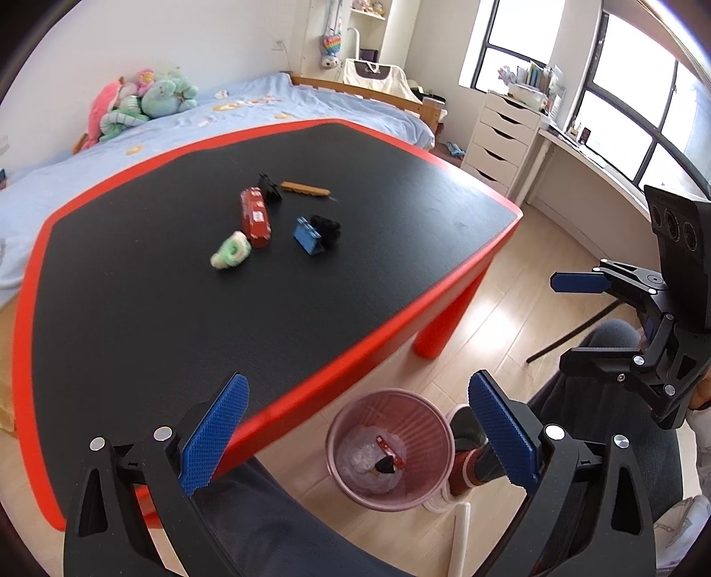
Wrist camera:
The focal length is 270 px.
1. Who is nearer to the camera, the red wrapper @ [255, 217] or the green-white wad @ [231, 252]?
The green-white wad.
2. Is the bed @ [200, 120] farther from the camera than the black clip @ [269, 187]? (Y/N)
Y.
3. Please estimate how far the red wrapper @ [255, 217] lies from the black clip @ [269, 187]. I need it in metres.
0.059 m.
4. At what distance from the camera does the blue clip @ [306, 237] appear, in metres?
0.236 m.
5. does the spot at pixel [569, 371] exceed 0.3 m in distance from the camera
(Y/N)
N.
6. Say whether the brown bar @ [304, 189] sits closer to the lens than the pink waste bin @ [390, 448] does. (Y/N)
Y.
